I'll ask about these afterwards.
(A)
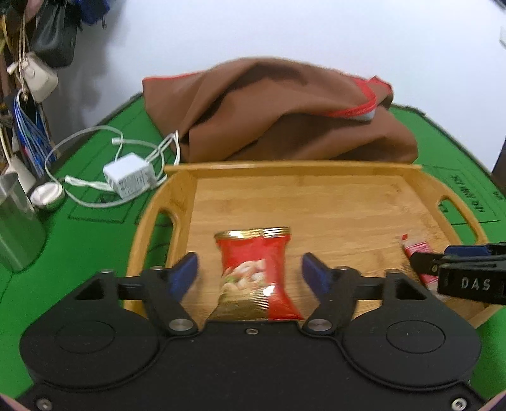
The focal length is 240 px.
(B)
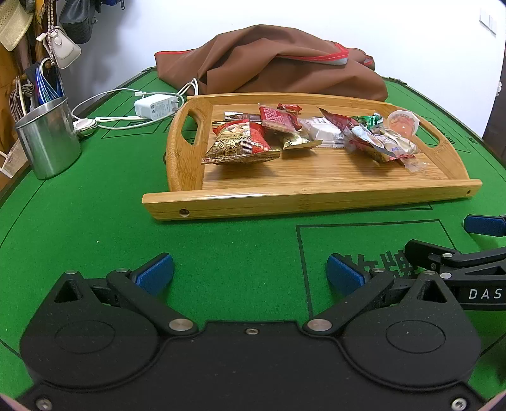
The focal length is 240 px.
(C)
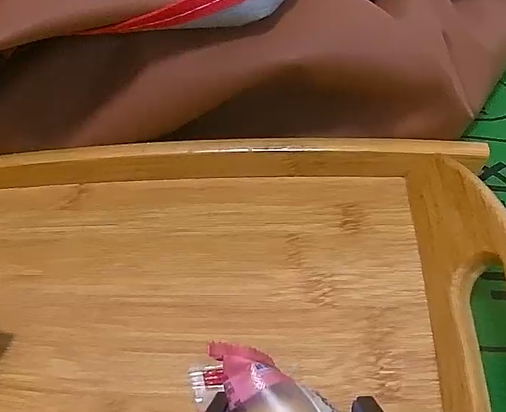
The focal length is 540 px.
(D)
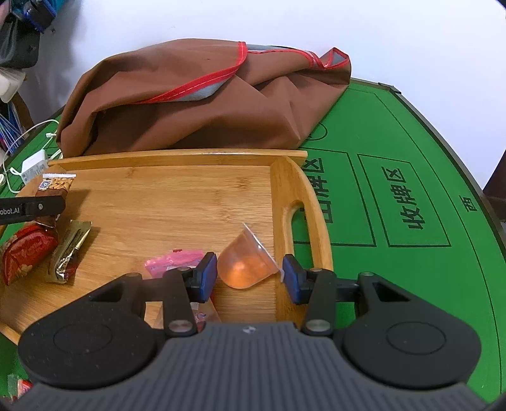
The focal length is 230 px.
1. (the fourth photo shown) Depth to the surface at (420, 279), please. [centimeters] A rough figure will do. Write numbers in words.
eighteen centimetres
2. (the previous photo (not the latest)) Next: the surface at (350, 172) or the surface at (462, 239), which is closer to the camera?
the surface at (462, 239)
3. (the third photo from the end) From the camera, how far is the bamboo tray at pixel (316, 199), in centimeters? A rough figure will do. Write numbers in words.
eighteen centimetres
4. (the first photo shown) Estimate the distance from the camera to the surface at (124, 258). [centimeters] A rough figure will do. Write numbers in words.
twenty-one centimetres
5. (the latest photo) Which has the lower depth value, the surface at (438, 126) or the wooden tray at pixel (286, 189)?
the wooden tray at pixel (286, 189)
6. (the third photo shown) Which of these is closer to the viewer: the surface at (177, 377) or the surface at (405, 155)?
the surface at (177, 377)
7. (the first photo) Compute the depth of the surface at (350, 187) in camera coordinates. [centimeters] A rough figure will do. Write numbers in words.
twenty-eight centimetres
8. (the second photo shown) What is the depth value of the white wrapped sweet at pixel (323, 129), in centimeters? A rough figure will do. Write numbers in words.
twenty-six centimetres
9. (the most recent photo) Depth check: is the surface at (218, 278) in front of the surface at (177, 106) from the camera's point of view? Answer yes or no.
yes
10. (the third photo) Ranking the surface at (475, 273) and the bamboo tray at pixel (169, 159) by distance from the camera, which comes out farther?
the bamboo tray at pixel (169, 159)
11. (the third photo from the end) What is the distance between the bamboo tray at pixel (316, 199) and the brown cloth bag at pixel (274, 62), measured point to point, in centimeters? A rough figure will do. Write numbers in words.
twenty-eight centimetres
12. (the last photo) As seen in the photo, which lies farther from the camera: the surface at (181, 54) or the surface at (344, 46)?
the surface at (344, 46)
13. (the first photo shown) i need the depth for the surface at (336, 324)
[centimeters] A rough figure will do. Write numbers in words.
six centimetres
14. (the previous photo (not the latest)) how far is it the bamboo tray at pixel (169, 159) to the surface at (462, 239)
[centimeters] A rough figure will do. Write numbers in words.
fifteen centimetres
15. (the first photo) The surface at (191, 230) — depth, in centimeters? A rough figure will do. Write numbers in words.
twenty-three centimetres
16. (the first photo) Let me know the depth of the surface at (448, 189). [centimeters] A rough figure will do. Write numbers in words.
twenty-three centimetres
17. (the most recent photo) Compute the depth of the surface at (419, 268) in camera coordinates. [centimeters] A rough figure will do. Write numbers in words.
eighteen centimetres
